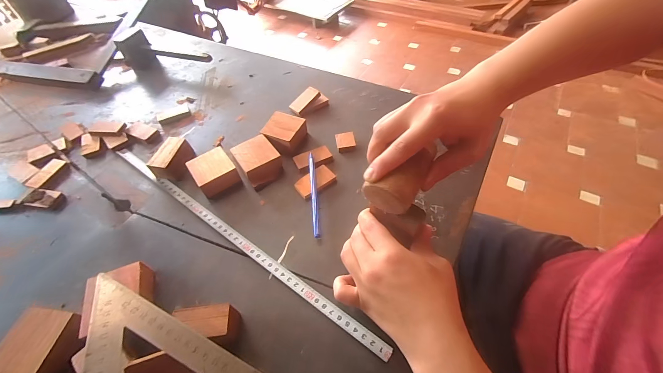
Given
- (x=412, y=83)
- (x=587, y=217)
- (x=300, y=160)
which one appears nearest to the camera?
(x=300, y=160)

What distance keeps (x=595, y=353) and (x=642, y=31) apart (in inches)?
12.54

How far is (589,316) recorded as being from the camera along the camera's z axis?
311 mm

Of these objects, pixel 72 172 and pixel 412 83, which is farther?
pixel 412 83

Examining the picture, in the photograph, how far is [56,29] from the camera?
72.4cm

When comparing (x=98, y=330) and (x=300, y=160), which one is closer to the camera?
(x=98, y=330)

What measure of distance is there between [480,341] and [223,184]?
1.386 feet

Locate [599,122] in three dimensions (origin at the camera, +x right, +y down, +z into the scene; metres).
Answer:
(1.569, -0.374, 1.702)

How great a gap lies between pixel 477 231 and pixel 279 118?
405mm

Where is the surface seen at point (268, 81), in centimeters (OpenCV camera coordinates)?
(-12.7, -21.1, 58.4)

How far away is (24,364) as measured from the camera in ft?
0.879

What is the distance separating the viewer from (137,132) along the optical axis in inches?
19.15

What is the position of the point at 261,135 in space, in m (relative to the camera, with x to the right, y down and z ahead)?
(-0.107, -0.078, 0.443)

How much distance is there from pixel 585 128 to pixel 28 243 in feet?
7.573

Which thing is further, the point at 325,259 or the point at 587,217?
the point at 587,217

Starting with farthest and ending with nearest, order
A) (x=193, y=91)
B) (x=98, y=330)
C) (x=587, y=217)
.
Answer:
(x=587, y=217) → (x=193, y=91) → (x=98, y=330)

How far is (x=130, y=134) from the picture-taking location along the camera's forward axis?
489 mm

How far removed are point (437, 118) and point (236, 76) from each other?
47.4 centimetres

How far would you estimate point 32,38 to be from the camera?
2.317ft

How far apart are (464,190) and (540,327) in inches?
7.24

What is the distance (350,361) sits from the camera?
27.9cm

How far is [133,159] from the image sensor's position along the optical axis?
0.461m

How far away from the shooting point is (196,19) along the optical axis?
1.383 meters
